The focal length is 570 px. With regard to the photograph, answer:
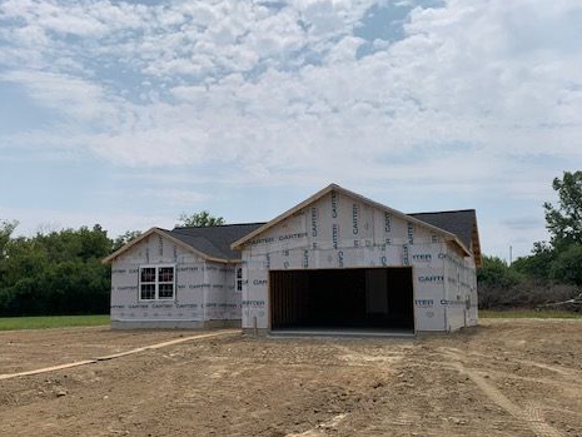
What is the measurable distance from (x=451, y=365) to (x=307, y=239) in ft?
27.7

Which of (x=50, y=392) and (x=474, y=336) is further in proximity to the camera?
(x=474, y=336)

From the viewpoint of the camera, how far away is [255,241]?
20.0 metres

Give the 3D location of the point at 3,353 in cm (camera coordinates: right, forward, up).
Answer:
(-783, 1500, -368)

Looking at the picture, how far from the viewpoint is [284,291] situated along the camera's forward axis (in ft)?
78.3

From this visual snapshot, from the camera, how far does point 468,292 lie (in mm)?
23371

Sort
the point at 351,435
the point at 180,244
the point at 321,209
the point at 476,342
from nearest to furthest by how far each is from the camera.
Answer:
the point at 351,435 < the point at 476,342 < the point at 321,209 < the point at 180,244

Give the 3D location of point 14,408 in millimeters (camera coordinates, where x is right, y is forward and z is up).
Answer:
(-4032, 8005, -2772)

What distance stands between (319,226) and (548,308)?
900 inches

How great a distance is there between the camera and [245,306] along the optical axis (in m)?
19.9

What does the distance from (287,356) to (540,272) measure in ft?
138

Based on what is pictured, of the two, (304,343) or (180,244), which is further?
(180,244)

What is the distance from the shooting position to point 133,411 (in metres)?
7.62

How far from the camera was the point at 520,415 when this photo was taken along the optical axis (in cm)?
707

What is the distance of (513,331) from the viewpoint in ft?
65.4

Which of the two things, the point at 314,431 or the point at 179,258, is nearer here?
the point at 314,431

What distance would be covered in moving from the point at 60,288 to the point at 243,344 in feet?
115

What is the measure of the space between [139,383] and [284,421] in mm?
3912

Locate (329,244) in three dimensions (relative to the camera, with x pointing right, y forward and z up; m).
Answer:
(1.29, 19.03, -0.89)

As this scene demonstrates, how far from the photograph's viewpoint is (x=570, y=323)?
2355 centimetres

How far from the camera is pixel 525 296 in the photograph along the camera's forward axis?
123 feet

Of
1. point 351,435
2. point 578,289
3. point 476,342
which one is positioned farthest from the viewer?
point 578,289

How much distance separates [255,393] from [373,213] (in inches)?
430
